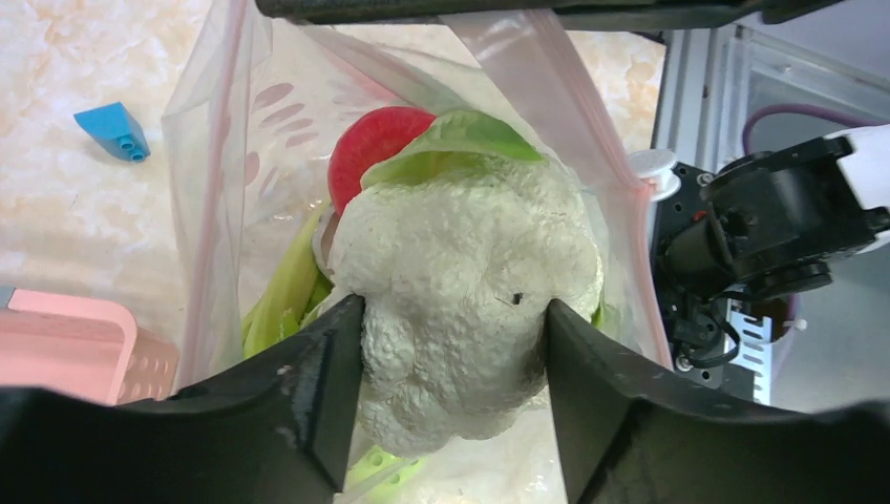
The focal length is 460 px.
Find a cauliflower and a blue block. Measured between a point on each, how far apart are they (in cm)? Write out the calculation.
Cauliflower: at (465, 246), depth ≈ 12.8 cm
Blue block: at (106, 121), depth ≈ 32.7 cm
Gap across the image ≈ 27.3 cm
Depth gap = 32.7 − 12.8 = 19.9 cm
Straight-line distance = √(gap across the image² + depth gap²) = √(27.3² + 19.9²) = 33.8 cm
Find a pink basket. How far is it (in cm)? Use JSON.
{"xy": [79, 351], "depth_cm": 30.4}
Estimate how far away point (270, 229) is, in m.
0.352
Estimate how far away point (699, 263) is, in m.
0.339
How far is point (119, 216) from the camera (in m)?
0.337
